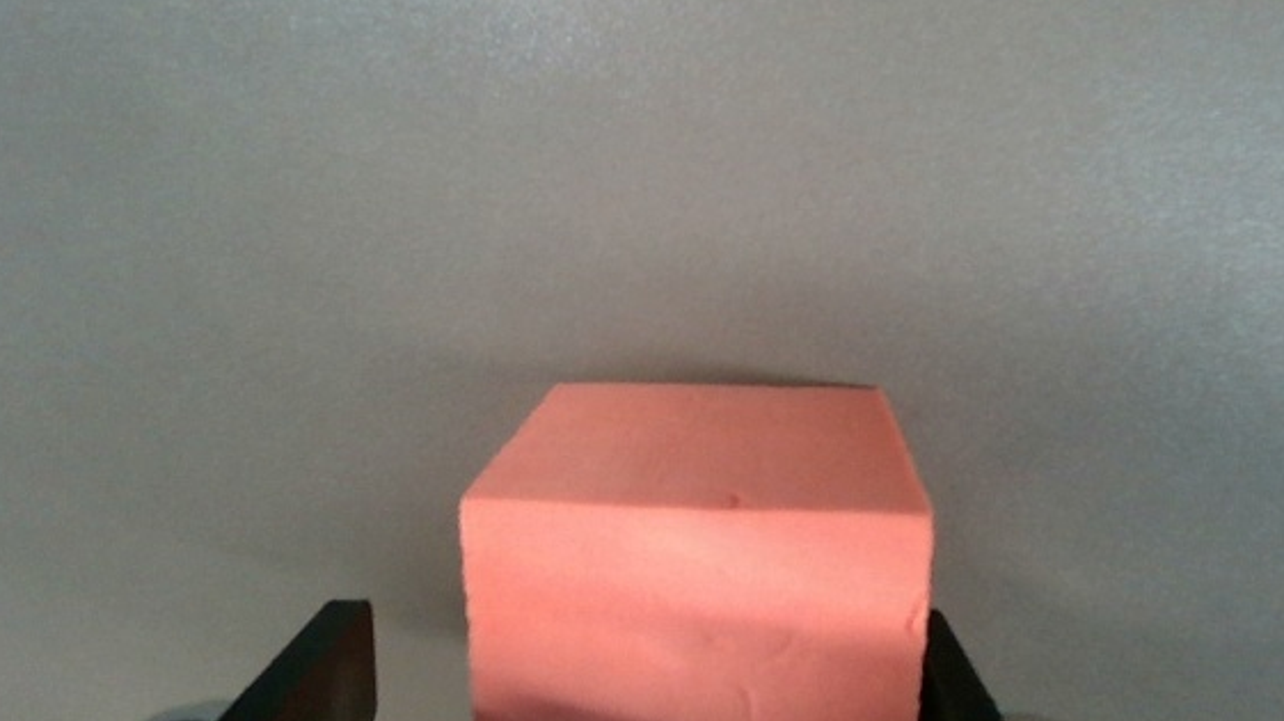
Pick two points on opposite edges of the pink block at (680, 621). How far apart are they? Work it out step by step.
Real size ≈ 6.1 cm
Opposite edges: (470, 621), (923, 621)
Size in pixels = 923 − 470 = 453 px
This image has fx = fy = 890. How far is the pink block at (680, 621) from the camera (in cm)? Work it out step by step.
Distance = focal length × real size / size in pixels = 890 × 6.1 / 453 = 12.0 cm
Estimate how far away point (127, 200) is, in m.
0.174
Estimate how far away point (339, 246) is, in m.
0.172
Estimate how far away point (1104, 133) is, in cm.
15.7
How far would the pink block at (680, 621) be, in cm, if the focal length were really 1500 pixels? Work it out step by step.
Distance = focal length × real size / size in pixels = 1500 × 6.1 / 453 = 20.2 cm
